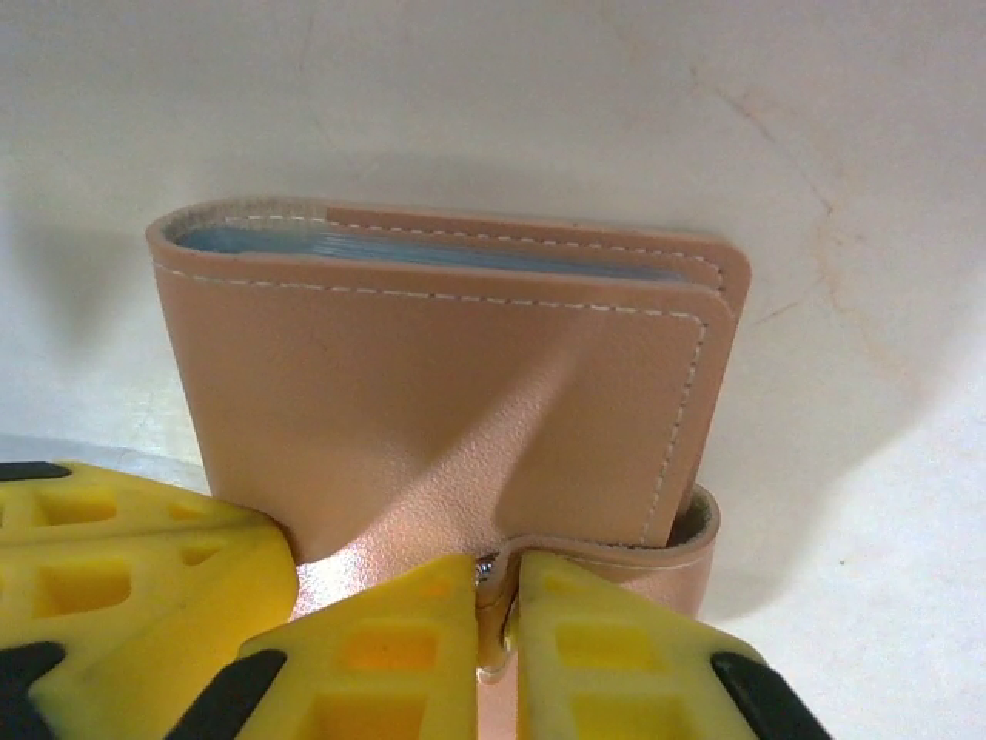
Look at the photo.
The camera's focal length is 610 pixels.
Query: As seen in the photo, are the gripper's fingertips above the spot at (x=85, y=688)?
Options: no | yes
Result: yes
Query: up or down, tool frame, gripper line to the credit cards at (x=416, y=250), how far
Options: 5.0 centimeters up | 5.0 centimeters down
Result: 5.0 centimeters up
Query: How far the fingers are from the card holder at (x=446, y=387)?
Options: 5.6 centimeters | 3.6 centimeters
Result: 3.6 centimeters
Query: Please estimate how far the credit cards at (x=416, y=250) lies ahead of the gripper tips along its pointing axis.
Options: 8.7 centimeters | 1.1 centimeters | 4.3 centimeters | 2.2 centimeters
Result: 1.1 centimeters
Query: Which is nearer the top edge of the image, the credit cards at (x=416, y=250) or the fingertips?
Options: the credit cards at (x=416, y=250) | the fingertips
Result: the credit cards at (x=416, y=250)
